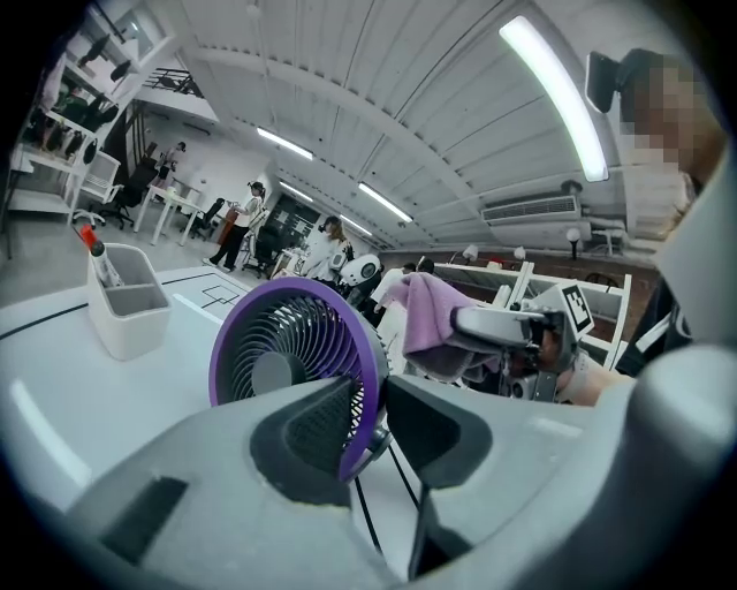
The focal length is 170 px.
Between the surface at x=367, y=171 and the surface at x=218, y=318, the lens is nearest to the surface at x=218, y=318.
Between the surface at x=495, y=197 and the surface at x=460, y=330, the lens is nearest to the surface at x=460, y=330.
Between the surface at x=392, y=186 and the surface at x=508, y=290, the lens is nearest to the surface at x=508, y=290.
The z-distance from the camera to the surface at x=344, y=157 is 2.85 m.
The actual distance between the surface at x=508, y=290 and the surface at x=218, y=318 is close to 2.22 m.
Going straight from the surface at x=460, y=330 to the surface at x=495, y=197 covers 2.83 m.
